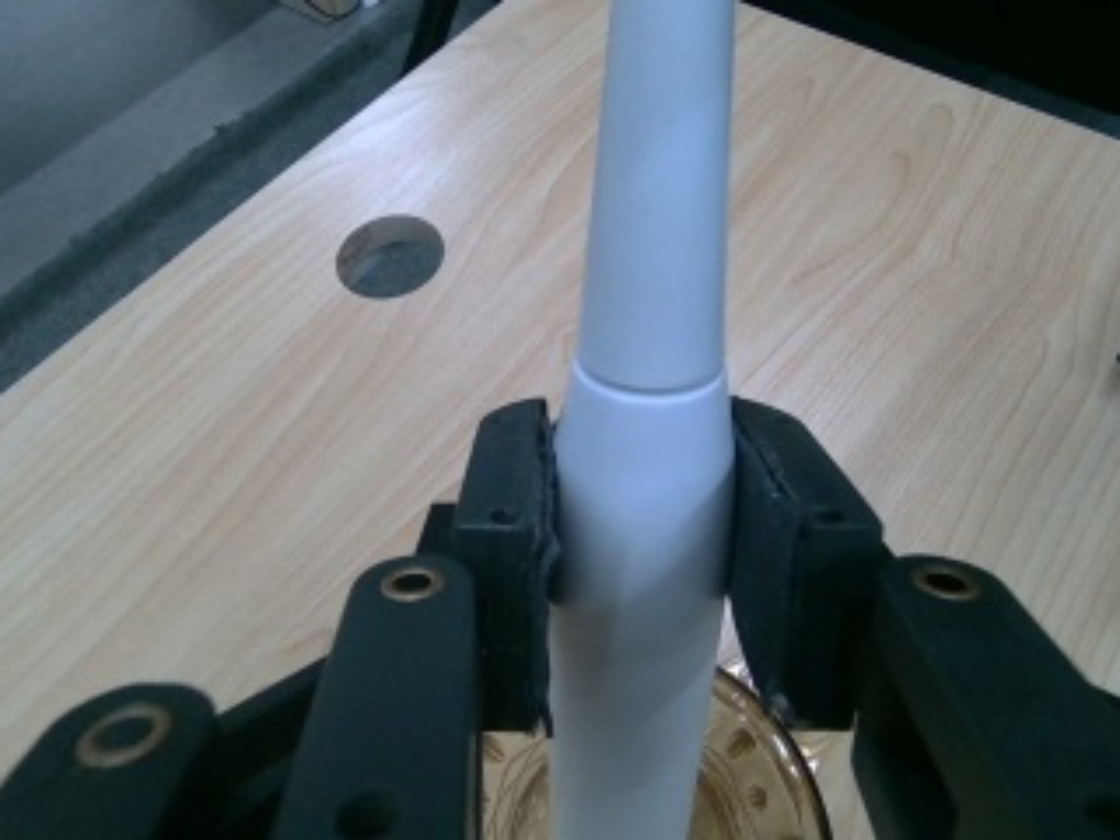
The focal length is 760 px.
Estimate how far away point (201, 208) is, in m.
1.19
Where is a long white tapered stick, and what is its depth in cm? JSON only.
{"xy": [645, 411], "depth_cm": 8.1}
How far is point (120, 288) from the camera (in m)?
1.12
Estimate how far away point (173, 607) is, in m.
0.27
